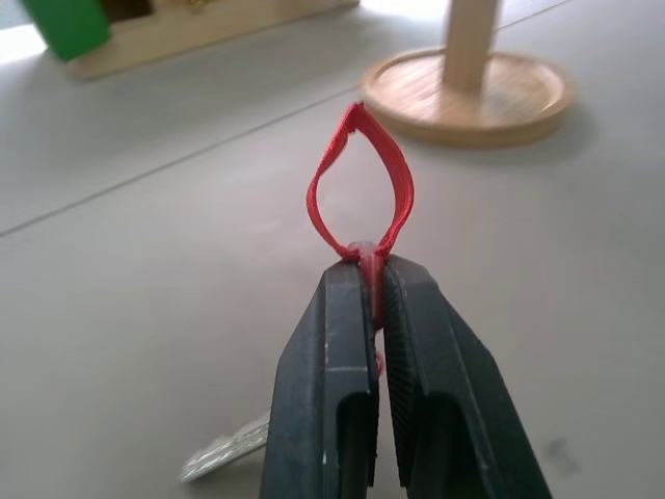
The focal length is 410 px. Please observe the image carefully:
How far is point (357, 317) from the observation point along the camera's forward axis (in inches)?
2.80

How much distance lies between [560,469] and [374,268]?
8.2cm

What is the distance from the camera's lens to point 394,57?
0.314 m

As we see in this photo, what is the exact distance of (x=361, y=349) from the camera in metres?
0.065

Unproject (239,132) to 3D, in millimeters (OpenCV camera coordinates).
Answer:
(-61, -78, 270)

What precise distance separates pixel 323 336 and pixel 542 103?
252 mm

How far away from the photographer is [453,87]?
0.280m

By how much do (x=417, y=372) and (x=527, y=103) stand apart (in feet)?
0.819

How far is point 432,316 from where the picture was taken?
0.071m

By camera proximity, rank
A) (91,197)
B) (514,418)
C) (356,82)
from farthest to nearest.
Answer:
(356,82), (91,197), (514,418)

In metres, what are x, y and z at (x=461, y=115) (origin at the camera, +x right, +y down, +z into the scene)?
(0.079, -0.083, 0.249)

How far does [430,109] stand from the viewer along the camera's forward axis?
0.849ft

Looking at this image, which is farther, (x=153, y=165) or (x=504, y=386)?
(x=153, y=165)

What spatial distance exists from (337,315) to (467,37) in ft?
0.816

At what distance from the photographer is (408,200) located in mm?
104

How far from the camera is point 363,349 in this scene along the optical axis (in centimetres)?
6.5

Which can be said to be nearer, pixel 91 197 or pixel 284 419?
pixel 284 419
